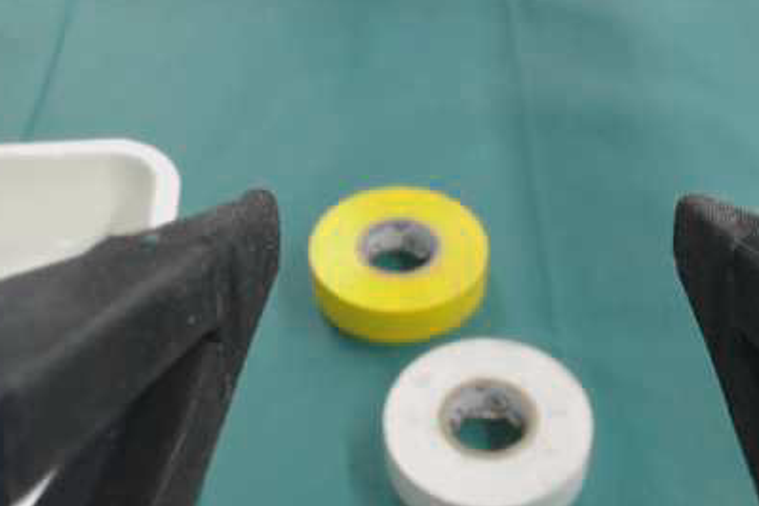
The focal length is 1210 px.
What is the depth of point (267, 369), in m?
0.479
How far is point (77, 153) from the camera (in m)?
0.513
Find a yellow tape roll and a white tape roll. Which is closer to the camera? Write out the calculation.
Yellow tape roll: at (400, 255), depth: about 52.7 cm
White tape roll: at (476, 493), depth: about 41.7 cm
Compare the depths: 41.7 < 52.7
Answer: white tape roll
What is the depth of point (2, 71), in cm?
62.1
